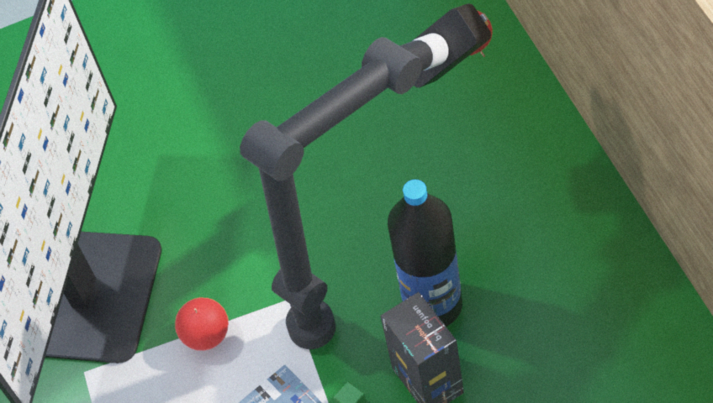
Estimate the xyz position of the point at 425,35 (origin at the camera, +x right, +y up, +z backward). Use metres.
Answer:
(0.094, 0.227, -2.023)

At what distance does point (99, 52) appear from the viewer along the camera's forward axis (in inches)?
100.02

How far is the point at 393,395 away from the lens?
2123 millimetres

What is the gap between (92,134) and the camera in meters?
2.20

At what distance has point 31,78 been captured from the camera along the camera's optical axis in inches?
77.37

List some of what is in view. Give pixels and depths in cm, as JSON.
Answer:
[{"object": "bottle", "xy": [425, 251], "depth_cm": 198.5}]

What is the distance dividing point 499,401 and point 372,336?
0.22 metres

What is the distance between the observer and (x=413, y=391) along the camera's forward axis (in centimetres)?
209.4

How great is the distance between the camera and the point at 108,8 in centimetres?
259.3

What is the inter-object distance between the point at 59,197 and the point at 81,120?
133 millimetres

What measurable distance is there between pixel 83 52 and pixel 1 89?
0.43 meters

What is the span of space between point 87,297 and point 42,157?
308 millimetres

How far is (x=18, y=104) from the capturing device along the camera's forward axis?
193.0cm

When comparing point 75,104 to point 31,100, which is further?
point 75,104

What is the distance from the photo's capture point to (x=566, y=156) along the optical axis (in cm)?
230.9

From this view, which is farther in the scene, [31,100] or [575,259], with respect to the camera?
[575,259]

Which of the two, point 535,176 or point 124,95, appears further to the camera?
point 124,95

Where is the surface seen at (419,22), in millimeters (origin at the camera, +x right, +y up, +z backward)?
(107, 302, -2491)
